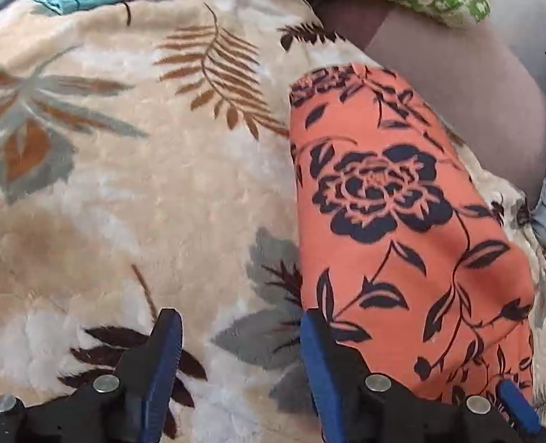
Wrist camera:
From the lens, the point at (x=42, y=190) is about 16.0 centimeters away.
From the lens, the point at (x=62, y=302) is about 14.2 centimeters away.
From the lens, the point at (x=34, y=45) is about 20.0 centimeters away.
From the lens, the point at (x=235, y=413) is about 16.2 centimeters away.
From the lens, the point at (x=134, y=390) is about 7.1 centimeters away.
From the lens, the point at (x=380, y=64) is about 50.9 centimeters away.
